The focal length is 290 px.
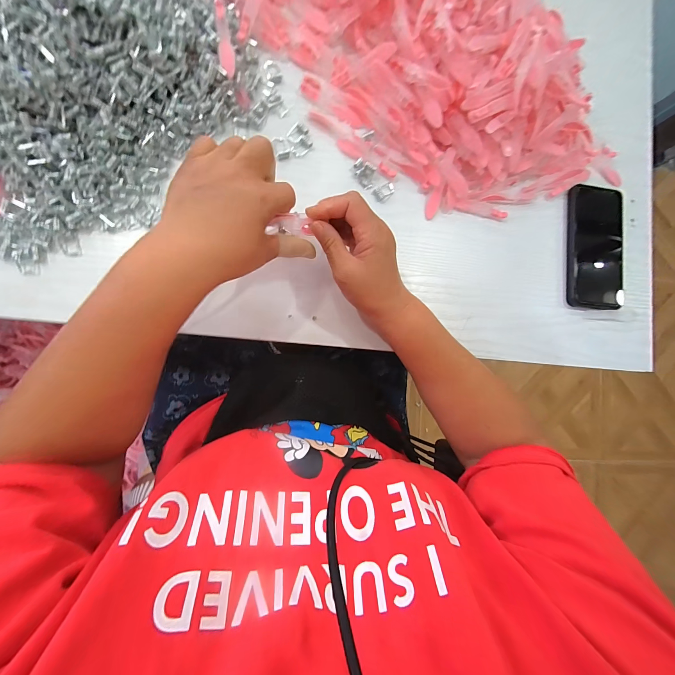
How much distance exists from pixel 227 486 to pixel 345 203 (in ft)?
0.821

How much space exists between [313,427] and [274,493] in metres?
0.108

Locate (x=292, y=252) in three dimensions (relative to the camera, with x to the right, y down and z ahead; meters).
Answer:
(-0.042, -0.080, 0.271)

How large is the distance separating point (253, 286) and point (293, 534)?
230 mm

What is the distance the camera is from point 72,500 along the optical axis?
0.619 feet

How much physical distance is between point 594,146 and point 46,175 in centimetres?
64.6

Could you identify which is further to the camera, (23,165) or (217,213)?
(23,165)

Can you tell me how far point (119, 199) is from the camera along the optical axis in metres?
0.294

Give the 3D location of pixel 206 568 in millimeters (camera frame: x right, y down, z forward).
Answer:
(-83, 146, 182)

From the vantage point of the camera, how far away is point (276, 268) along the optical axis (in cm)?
31.5

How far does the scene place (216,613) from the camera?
6.61 inches

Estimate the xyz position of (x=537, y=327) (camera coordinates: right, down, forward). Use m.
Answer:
(0.253, -0.012, 0.365)

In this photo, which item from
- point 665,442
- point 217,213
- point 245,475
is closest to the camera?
point 217,213

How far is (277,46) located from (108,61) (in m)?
0.176

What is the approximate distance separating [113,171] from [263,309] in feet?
0.641

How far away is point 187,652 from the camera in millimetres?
150

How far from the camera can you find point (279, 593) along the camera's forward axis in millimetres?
180

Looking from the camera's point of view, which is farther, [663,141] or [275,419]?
[663,141]

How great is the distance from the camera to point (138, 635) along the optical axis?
0.488 feet

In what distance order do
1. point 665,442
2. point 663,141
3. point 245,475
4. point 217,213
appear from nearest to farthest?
point 217,213, point 245,475, point 665,442, point 663,141

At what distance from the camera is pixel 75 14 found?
0.236 m

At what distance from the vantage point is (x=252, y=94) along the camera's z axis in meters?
0.324
